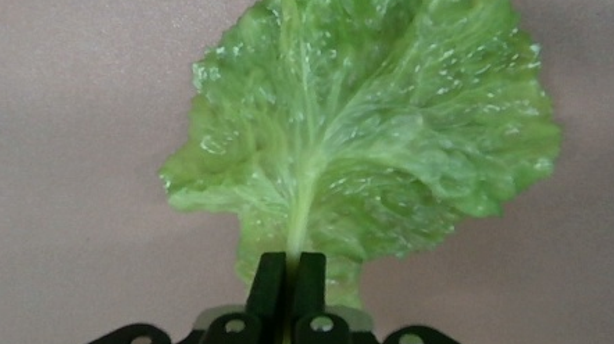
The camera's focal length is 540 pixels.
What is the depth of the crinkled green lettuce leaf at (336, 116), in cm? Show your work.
Actual size ≈ 13.5 cm
Endpoints: (189, 210), (510, 6)
Size in pixels = sqrt((510 - 189)^2 + (210 - 6)^2) = 380 px
Distance from the camera = focal length * actual size / size in pixels = 540 * 13.5 / 380 = 19.2 cm
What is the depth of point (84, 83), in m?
0.202
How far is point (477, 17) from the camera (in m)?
0.177
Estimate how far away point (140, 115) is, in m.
0.202
